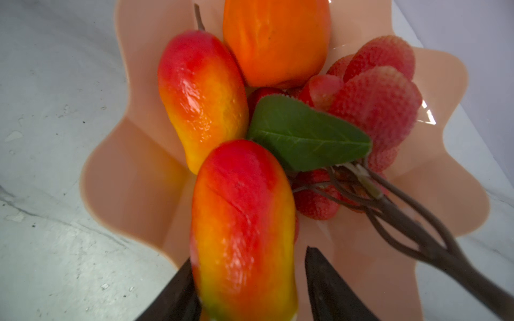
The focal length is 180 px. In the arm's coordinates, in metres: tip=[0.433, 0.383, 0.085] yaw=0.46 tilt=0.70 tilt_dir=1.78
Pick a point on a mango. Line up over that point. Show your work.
Mango: at (241, 240)
Where the gripper would land: (252, 258)
Offset right in the picture ≈ -0.010 m
Offset up in the picture ≈ 0.016 m
Picture right, in the arm's axes = (cos(yaw), sin(yaw)) = (cos(0.46), sin(0.46)) = (0.896, 0.444)
Picture up, in the arm's axes = (-sin(yaw), cos(yaw)) = (-0.444, 0.896)
Move = offset right × picture right + offset up × picture up = -0.010 × (0.896, 0.444) + 0.016 × (-0.444, 0.896) = (-0.016, 0.010) m
Target = tip + move = (0.433, 0.383) + (-0.016, 0.010) = (0.417, 0.393) m
Distance to move = √((-0.016)² + 0.010²) = 0.019 m
Lined up already (within 0.02 m)? 0.019 < 0.02, so yes
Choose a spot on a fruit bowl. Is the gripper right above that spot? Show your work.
Fruit bowl: at (136, 178)
Where the gripper would land: (252, 258)
Offset right in the picture ≈ -0.060 m
Offset up in the picture ≈ 0.039 m
Picture right, in the arm's axes = (cos(yaw), sin(yaw)) = (cos(0.46), sin(0.46)) = (0.896, 0.444)
Picture up, in the arm's axes = (-sin(yaw), cos(yaw)) = (-0.444, 0.896)
Move = offset right × picture right + offset up × picture up = -0.060 × (0.896, 0.444) + 0.039 × (-0.444, 0.896) = (-0.071, 0.008) m
Target = tip + move = (0.433, 0.383) + (-0.071, 0.008) = (0.362, 0.391) m
Distance to move = √((-0.071)² + 0.008²) = 0.071 m
Lined up (within 0.02 m)? 0.071 ≥ 0.02, so no
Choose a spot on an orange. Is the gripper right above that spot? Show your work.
Orange: at (275, 32)
Where the gripper would land: (252, 258)
Offset right in the picture ≈ 0.009 m
Offset up in the picture ≈ 0.110 m
Picture right, in the arm's axes = (cos(yaw), sin(yaw)) = (cos(0.46), sin(0.46)) = (0.896, 0.444)
Picture up, in the arm's axes = (-sin(yaw), cos(yaw)) = (-0.444, 0.896)
Move = offset right × picture right + offset up × picture up = 0.009 × (0.896, 0.444) + 0.110 × (-0.444, 0.896) = (-0.041, 0.103) m
Target = tip + move = (0.433, 0.383) + (-0.041, 0.103) = (0.392, 0.486) m
Distance to move = √((-0.041)² + 0.103²) = 0.111 m
Lined up (within 0.02 m)? 0.111 ≥ 0.02, so no
